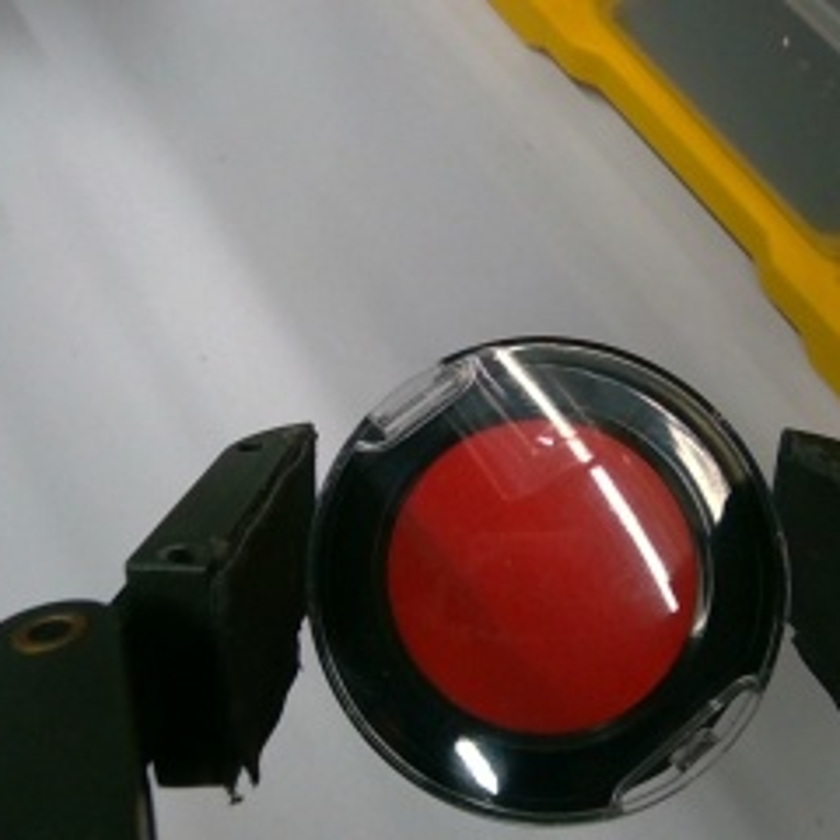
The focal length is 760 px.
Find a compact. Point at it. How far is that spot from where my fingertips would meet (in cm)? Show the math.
Where the fingertips would meet: pixel (527, 478), depth ≈ 11.2 cm
Compact: pixel (547, 572), depth ≈ 8.1 cm
Forward = object depth − fingertip depth = 8.1 − 11.2 = -3.1 cm
Right of the fingertips ≈ 0.0 cm
Down from the fingertips ≈ 0.8 cm
Total distance = √(forward² + right² + down²) = √((-3.1)² + 0.0² + 0.8²) = 3.2 cm
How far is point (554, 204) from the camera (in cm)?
24.2
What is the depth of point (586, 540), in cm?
8.2
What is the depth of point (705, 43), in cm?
19.8
